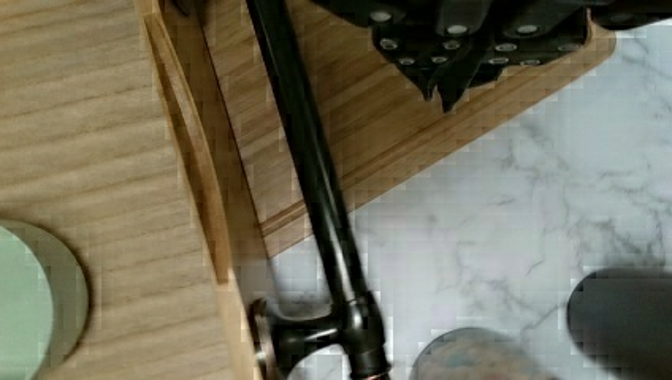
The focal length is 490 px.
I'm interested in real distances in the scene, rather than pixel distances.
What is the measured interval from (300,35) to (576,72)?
0.197 metres

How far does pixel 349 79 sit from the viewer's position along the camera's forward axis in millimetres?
345

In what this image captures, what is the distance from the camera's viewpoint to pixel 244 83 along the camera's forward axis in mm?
345

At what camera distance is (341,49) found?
1.135ft

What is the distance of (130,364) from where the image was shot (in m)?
0.321

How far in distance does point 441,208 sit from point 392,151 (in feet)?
0.186

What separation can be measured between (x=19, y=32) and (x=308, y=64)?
196mm

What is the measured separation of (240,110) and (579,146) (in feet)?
0.809

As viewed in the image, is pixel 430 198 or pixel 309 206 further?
pixel 430 198

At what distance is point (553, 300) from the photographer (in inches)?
13.95

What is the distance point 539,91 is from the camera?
347 millimetres

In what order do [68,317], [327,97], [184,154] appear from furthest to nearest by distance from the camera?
[327,97], [68,317], [184,154]

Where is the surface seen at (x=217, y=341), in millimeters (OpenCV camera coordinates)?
(-83, 103, 323)

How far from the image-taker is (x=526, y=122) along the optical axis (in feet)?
1.178

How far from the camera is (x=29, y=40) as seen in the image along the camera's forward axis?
0.331 m

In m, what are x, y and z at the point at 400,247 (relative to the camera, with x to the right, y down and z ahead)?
(0.041, 0.046, 0.355)

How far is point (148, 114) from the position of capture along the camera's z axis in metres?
0.328

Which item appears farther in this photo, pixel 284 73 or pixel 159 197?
pixel 159 197

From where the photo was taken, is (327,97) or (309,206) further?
(327,97)

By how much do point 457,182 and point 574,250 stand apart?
9.8cm

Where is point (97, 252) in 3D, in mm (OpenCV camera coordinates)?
(-162, 45, 324)

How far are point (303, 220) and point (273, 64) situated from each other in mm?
116

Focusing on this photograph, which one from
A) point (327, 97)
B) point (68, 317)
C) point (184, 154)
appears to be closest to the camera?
point (184, 154)
